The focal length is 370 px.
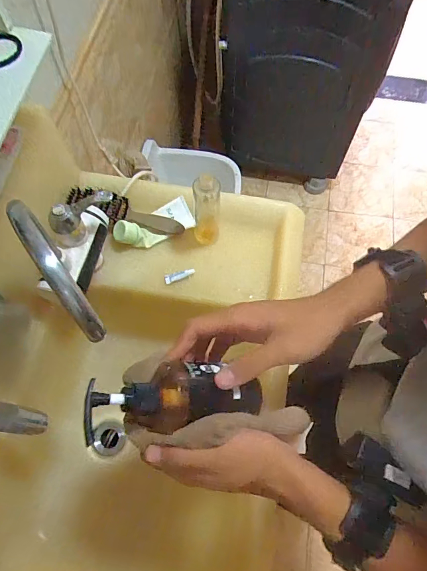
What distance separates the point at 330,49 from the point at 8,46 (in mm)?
1068

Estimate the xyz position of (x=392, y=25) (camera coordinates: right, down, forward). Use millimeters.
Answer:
(519, -748, 1146)

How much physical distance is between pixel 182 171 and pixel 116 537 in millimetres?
1125

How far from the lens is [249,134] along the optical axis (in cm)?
162.6

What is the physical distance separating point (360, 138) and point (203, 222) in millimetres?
1504

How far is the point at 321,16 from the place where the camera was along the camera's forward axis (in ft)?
3.764

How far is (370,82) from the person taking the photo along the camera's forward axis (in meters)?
1.336

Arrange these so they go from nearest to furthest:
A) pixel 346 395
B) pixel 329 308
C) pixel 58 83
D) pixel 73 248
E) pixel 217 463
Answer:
pixel 217 463, pixel 329 308, pixel 346 395, pixel 73 248, pixel 58 83

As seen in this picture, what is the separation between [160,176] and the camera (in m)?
1.365

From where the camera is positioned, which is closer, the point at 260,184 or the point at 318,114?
the point at 318,114

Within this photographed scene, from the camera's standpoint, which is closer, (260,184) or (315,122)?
(315,122)

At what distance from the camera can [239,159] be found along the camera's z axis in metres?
1.763

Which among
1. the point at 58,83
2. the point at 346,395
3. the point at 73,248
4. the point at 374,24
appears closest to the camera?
the point at 346,395

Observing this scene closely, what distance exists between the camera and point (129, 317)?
0.682 m

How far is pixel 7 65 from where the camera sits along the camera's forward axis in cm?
47.7

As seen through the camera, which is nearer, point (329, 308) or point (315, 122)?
point (329, 308)

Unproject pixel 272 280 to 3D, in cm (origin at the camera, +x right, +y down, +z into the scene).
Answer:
(10.7, -0.8, 68.5)

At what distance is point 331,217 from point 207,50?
0.860 metres

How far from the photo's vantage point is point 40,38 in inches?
19.77

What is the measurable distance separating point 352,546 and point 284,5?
1343 mm

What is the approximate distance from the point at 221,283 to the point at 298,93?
3.430 ft

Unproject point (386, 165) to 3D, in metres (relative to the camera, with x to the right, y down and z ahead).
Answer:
(0.817, -0.559, 1.813)

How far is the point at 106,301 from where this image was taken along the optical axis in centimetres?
66.3
